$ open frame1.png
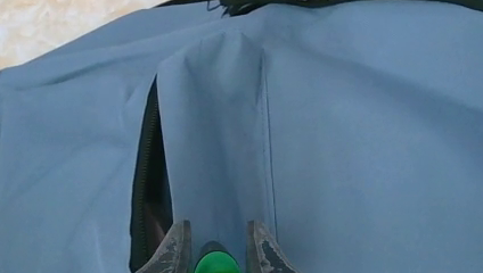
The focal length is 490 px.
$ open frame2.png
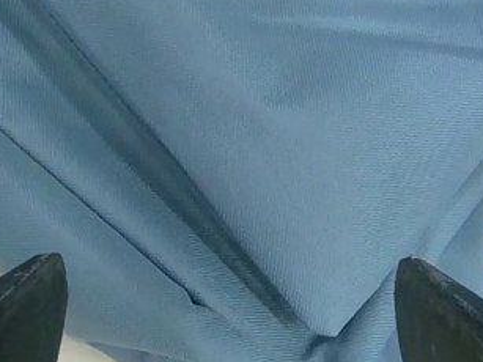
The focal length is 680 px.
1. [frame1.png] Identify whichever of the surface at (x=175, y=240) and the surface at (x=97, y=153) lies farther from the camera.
The surface at (x=97, y=153), I'd say.
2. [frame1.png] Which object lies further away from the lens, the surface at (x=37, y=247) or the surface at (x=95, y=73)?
The surface at (x=95, y=73) is further away.
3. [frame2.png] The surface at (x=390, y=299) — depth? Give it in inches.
Close to 10.3 in.
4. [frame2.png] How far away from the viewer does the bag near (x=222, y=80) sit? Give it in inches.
I'd say 8.0 in.
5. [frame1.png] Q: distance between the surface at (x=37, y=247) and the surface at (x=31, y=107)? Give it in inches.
roughly 3.9 in
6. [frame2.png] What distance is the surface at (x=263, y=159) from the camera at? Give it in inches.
Roughly 8.4 in from the viewpoint.
